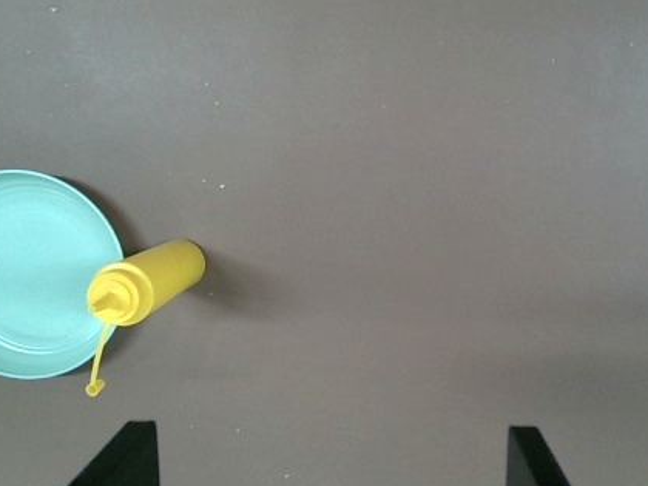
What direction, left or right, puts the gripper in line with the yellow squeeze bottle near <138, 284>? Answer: Left
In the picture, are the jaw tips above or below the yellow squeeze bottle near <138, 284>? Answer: Below
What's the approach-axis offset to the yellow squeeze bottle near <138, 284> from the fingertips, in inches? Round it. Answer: 11 in
